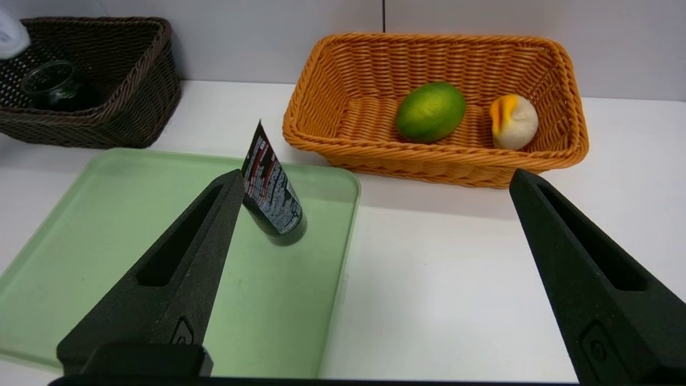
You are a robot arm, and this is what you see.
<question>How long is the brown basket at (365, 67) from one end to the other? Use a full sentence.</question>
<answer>Based on the photo, the length of the brown basket at (365, 67) is estimated at 29.4 cm.</answer>
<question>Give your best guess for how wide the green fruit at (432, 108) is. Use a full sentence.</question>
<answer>The real width of the green fruit at (432, 108) is roughly 8.1 cm.</answer>
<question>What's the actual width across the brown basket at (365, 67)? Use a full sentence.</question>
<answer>The span of the brown basket at (365, 67) from edge to edge is 18.0 cm.</answer>
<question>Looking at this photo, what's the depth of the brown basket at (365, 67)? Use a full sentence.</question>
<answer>The brown basket at (365, 67) appears at a camera distance of 46.4 cm.</answer>
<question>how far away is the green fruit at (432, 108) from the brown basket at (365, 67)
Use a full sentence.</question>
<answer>The brown basket at (365, 67) and the green fruit at (432, 108) sit about 12.9 cm from each other.</answer>
